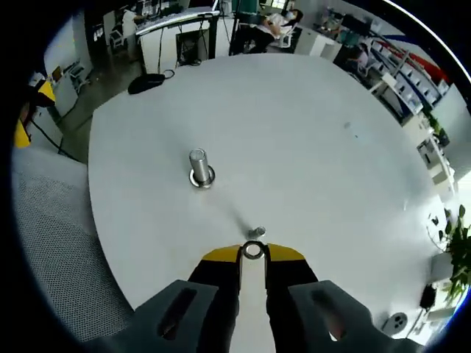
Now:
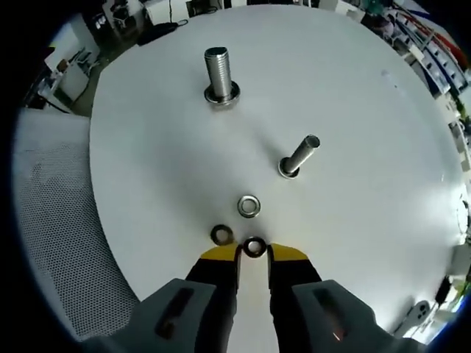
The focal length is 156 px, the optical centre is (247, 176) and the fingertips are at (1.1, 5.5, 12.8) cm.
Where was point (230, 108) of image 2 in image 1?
[209, 188]
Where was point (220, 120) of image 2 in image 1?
[201, 198]
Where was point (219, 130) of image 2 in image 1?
[200, 209]
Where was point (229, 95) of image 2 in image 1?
[208, 180]
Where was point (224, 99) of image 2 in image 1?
[204, 183]
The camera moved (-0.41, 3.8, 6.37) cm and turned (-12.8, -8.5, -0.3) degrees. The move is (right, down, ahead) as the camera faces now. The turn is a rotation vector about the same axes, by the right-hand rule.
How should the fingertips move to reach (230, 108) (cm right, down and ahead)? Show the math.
Match in image 1: (209, 188)
Lens distortion: too large to triangulate
Depth ≈ 14.8 cm
Right of the camera ≈ -1.8 cm
Down from the camera ≈ -7.0 cm
From the fingertips = (right, down, depth) - fingertips = (-1.8, -7.0, 14.8) - (1.1, 5.5, 12.8) = (-2.9, -12.5, 2.0) cm
Between the fingers? no
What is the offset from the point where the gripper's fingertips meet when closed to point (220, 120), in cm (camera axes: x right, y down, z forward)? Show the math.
Match in image 1: (201, 198)
Lens distortion: too large to triangulate
Depth ≈ 14.5 cm
Right of the camera ≈ -2.7 cm
Down from the camera ≈ -5.5 cm
From the fingertips = (right, down, depth) - fingertips = (-2.7, -5.5, 14.5) - (1.1, 5.5, 12.8) = (-3.8, -11.0, 1.7) cm
Between the fingers? no
